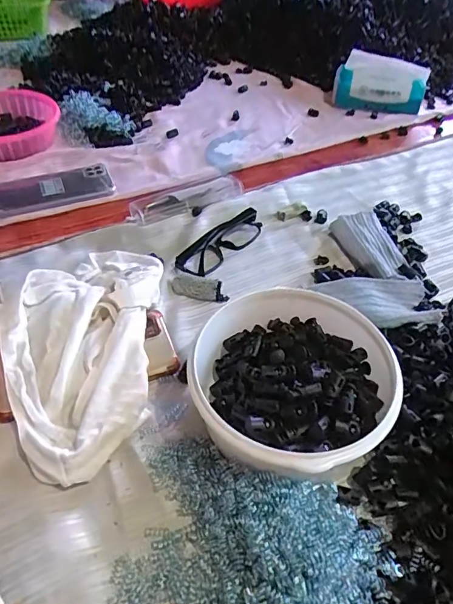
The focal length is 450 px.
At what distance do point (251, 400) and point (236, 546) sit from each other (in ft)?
0.33

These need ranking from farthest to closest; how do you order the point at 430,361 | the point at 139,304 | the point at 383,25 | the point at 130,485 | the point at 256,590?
the point at 383,25
the point at 139,304
the point at 430,361
the point at 130,485
the point at 256,590

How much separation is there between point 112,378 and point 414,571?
0.881ft

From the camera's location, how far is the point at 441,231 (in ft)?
1.96

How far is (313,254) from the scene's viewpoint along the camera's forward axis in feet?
1.87

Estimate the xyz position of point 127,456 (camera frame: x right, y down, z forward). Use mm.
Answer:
(-83, 130, 378)

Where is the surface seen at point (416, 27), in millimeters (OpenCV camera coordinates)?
(413, -597, 973)

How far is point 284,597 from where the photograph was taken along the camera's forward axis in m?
0.28

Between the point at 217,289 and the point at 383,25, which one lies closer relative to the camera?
the point at 217,289

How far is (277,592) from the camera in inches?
11.26

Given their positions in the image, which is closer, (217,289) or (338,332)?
(338,332)

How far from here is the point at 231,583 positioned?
301 mm

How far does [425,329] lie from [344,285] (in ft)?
0.29

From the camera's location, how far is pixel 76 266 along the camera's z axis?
53.8 cm

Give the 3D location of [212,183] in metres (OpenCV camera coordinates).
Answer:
(-0.021, -0.172, 0.654)

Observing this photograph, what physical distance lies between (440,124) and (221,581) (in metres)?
0.84

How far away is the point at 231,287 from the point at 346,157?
0.37 m

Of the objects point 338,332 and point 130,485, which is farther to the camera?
point 338,332

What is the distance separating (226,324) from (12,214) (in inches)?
18.28

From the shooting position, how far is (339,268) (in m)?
0.53

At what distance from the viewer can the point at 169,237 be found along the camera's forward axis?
592mm

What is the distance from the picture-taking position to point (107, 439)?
35.9cm

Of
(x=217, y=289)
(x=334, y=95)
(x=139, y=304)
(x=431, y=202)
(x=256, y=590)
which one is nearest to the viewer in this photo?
(x=256, y=590)
